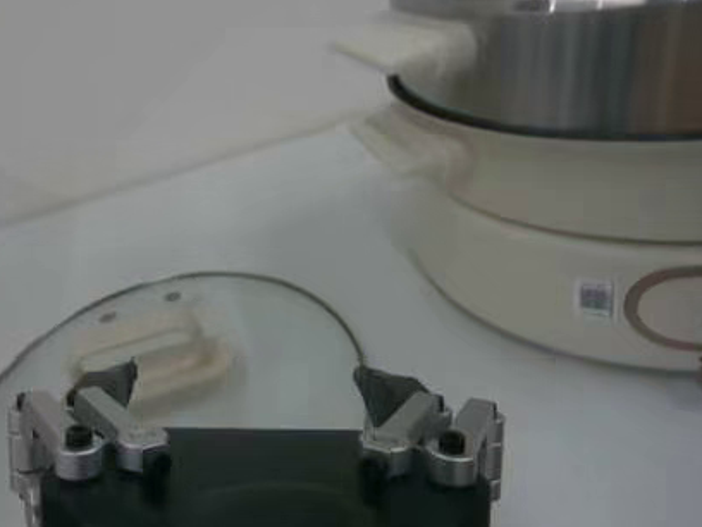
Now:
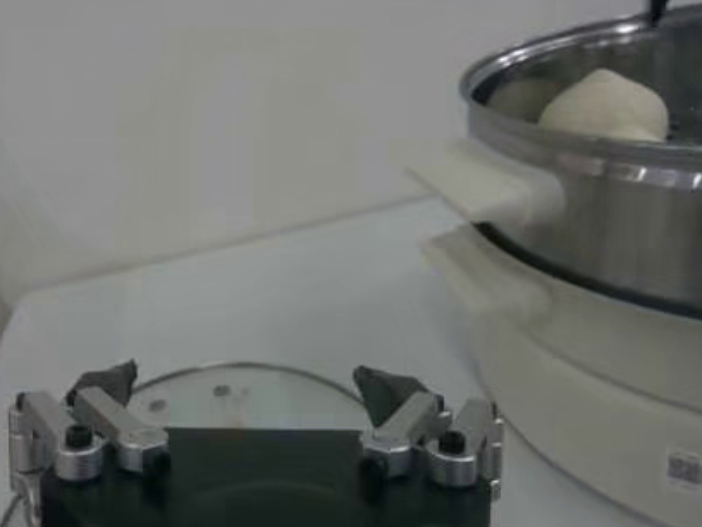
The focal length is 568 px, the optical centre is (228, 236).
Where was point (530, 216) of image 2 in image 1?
[445, 64]
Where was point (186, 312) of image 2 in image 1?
[134, 237]
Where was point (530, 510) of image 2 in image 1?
[465, 365]
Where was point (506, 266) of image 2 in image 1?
[430, 129]
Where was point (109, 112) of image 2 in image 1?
[40, 41]
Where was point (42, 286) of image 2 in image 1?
out of view
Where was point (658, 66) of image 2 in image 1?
out of view
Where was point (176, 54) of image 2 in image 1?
out of view
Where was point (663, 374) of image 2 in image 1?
[572, 207]
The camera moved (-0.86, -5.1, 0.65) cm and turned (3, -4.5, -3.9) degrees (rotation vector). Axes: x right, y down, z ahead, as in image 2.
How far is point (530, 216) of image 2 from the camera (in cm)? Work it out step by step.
Same point in image 1: (445, 64)
Lens distortion: small
With the camera's turn undone = (445, 64) rotated by (-3, 4.5, 3.9) degrees = (505, 108)
Parallax in y = 108 - 216 = -108 px
Pixels from centre = 108 - 236 = -128 px
Depth = (focal length * move down - pixels from centre * move ahead) / parallax = (568 * (-5.1) - (-128) * 0.65) / (-108) = (-2896.8 - (-83.2)) / (-108) = -2813.6 / (-108) = 26.1 cm
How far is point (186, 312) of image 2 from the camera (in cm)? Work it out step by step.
Same point in image 1: (134, 237)
Lens distortion: small
With the camera's turn undone = (134, 237) rotated by (-3, 4.5, 3.9) degrees = (178, 262)
Parallax in y = 262 - 312 = -50 px
Pixels from centre = 262 - 236 = 26 px
Depth = (focal length * move down - pixels from centre * move ahead) / parallax = (568 * (-5.1) - 26 * 0.65) / (-50) = (-2896.8 - 16.9) / (-50) = -2913.7 / (-50) = 58.3 cm
